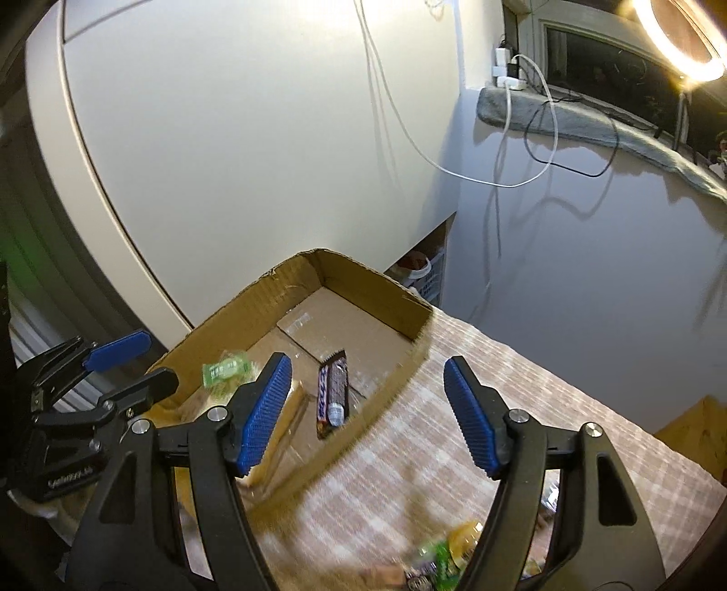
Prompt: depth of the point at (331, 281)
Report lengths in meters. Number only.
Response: 0.33

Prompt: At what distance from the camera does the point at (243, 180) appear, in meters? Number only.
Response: 0.27

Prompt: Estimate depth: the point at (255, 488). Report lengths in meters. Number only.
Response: 0.17

